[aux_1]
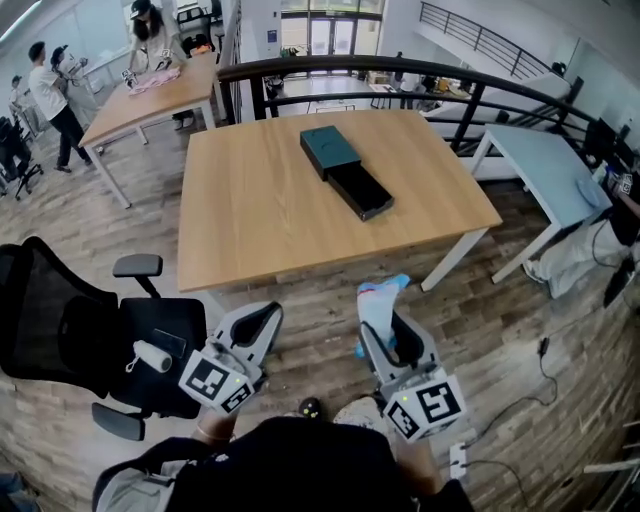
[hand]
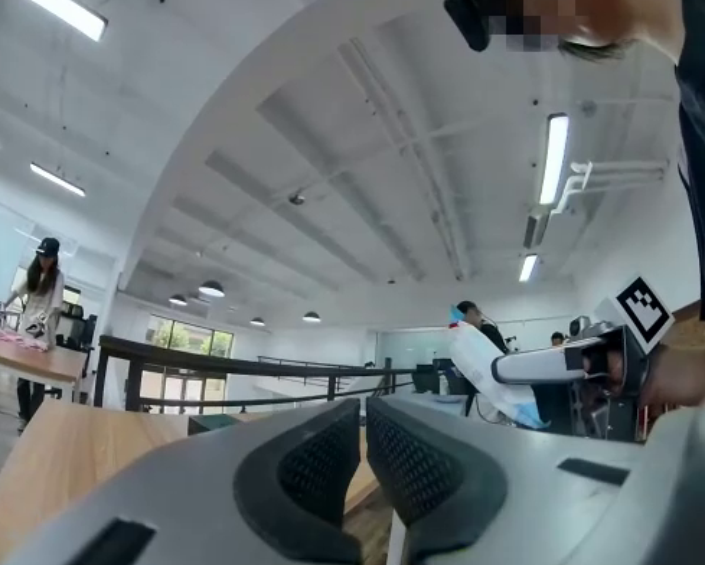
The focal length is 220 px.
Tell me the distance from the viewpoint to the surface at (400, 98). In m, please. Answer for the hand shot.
1.84 meters
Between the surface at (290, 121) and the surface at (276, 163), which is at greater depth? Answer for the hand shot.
the surface at (276, 163)
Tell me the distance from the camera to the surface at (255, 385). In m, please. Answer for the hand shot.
6.84 meters
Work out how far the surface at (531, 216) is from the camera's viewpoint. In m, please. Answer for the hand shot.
2.36 meters
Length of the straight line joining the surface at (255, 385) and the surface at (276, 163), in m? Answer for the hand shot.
6.91 meters
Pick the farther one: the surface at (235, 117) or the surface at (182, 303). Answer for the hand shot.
the surface at (182, 303)
